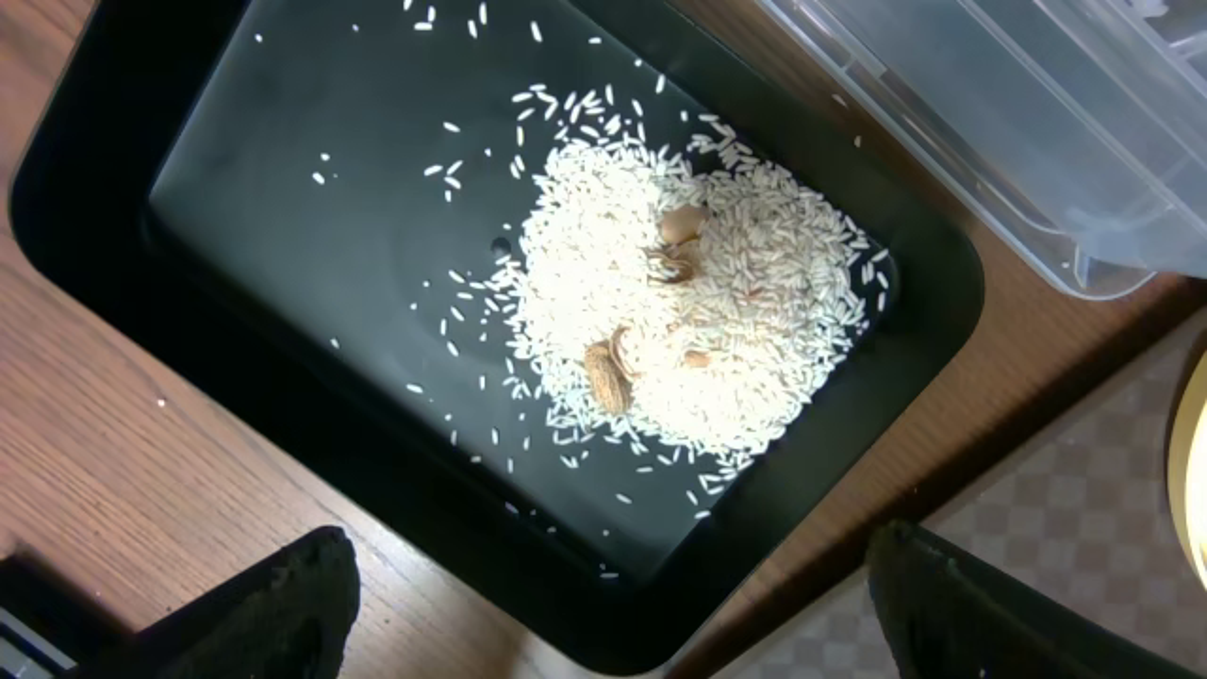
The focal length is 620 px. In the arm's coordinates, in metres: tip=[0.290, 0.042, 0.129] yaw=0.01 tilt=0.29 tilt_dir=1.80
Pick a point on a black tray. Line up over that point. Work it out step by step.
Black tray: at (270, 263)
Going straight down, the gripper lands at: (629, 370)
Error right in the image: about -0.141 m
Error up in the image: about 0.037 m
Image right, in the arm's axes = (cos(yaw), sin(yaw)) = (cos(0.01), sin(0.01)) = (1.000, 0.010)
Image up, in the arm's axes = (-sin(yaw), cos(yaw)) = (-0.010, 1.000)
Move = error right * image right + error up * image up = -0.141 * (1.000, 0.010) + 0.037 * (-0.010, 1.000) = (-0.141, 0.036) m
Target = tip + move = (0.290, 0.042) + (-0.141, 0.036) = (0.149, 0.078) m
Length of the move = sqrt((-0.141)^2 + 0.036^2) = 0.146 m
Already lined up (within 0.02 m)? 0.146 >= 0.02, so no
